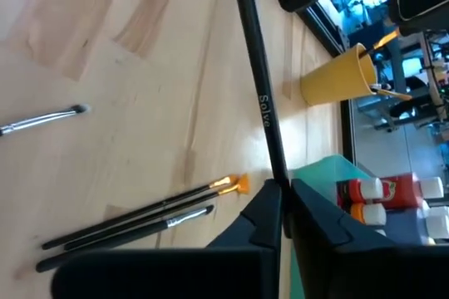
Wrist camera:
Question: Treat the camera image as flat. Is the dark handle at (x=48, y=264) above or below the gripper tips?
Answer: In the camera image, the dark handle at (x=48, y=264) is below the gripper tips.

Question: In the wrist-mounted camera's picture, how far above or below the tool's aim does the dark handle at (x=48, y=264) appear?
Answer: 7 centimeters down relative to the gripper axis.

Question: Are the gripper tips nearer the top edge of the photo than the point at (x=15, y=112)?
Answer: No.

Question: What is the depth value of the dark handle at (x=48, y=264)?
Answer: The depth is 16 centimeters.

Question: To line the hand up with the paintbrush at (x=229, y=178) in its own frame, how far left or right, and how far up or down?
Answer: The gripper should go 5 centimeters left and 8 centimeters down.

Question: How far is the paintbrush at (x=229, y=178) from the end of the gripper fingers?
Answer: That's about 19 centimeters.

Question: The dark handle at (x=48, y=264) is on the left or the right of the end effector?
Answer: That's left.

